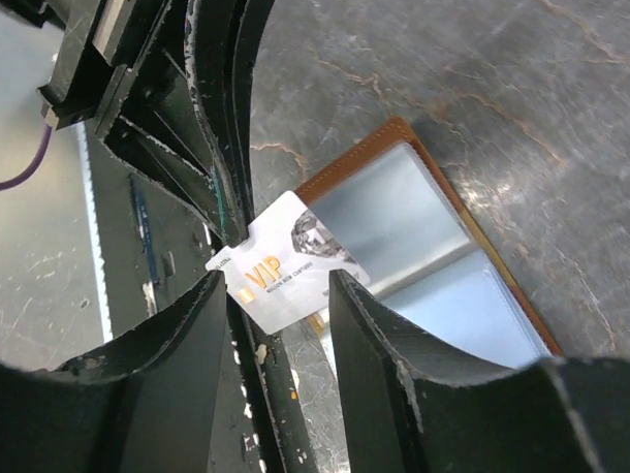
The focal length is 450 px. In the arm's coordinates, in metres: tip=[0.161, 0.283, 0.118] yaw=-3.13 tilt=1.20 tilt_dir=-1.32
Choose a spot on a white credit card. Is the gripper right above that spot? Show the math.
White credit card: pixel (278, 266)
Spot straight below the gripper: (386, 299)
Gap right in the picture ~ -0.033 m
Gap up in the picture ~ 0.013 m
Picture right, in the arm's axes = (cos(yaw), sin(yaw)) = (cos(-3.13), sin(-3.13)) = (-1.000, -0.012)
Picture up, in the arm's axes = (-sin(yaw), cos(yaw)) = (0.012, -1.000)
Move = gap right * picture right + gap up * picture up = -0.033 * (-1.000, -0.012) + 0.013 * (0.012, -1.000) = (0.033, -0.013) m
New position = tip + move = (0.161, 0.283) + (0.033, -0.013) = (0.194, 0.270) m
Distance to move = sqrt(0.033**2 + (-0.013)**2) = 0.035 m
Lined up (within 0.02 m)? 0.035 >= 0.02, so no
